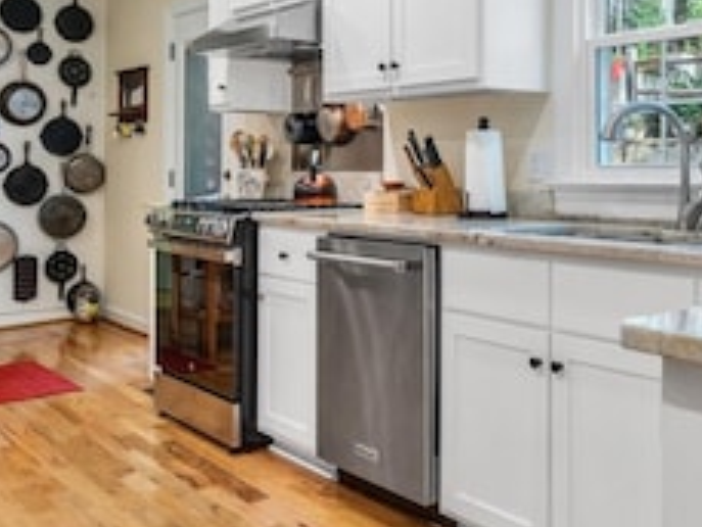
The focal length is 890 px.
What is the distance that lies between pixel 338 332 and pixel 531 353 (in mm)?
818

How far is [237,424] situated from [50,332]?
9.68 ft

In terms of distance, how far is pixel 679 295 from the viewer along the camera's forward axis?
191 cm

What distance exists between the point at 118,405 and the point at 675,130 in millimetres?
2834

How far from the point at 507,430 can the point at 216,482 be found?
121 cm

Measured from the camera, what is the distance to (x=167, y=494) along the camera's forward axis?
312cm

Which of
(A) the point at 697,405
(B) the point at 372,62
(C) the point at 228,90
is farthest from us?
(C) the point at 228,90

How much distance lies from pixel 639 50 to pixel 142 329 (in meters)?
4.03

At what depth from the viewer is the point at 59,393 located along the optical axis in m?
4.48

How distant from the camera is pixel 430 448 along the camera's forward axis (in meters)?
2.65

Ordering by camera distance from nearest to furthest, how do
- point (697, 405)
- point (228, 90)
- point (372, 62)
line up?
point (697, 405)
point (372, 62)
point (228, 90)

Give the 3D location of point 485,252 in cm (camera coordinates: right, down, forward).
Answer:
(38, -4, 241)

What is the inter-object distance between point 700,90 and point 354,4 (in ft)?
4.63

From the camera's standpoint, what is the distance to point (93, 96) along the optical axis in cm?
636

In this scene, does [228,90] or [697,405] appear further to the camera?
[228,90]

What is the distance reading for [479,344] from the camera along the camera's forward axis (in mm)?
2463

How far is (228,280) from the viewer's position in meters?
3.47

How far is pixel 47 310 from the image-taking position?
6353 mm

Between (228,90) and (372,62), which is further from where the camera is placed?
(228,90)

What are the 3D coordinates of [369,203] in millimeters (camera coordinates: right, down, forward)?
(86, -240, 3387)

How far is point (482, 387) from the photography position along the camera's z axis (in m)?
2.47

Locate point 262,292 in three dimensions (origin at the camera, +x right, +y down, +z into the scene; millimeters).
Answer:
(-308, 89, 3408)
